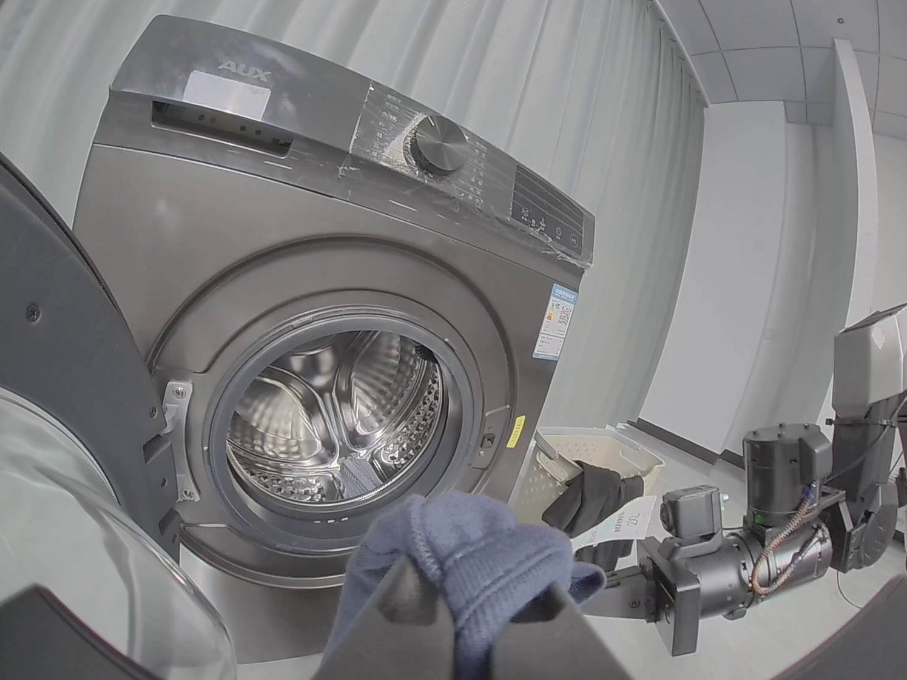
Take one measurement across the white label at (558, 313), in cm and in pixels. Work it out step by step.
True size ~ 11.1 cm
Edges: (545, 358), (566, 288)
Size in pixels = sqrt((566 - 545)**2 + (358 - 288)**2) = 73 px
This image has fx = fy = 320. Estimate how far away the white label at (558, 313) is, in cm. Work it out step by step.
Depth = focal length * true size / size in pixels = 320 * 11.1 / 73 = 48.7 cm
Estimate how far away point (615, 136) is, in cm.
128.8
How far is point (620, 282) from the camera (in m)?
1.604
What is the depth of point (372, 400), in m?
0.643
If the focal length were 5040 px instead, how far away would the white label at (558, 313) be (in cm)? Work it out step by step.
Depth = focal length * true size / size in pixels = 5040 * 11.1 / 73 = 766.4 cm
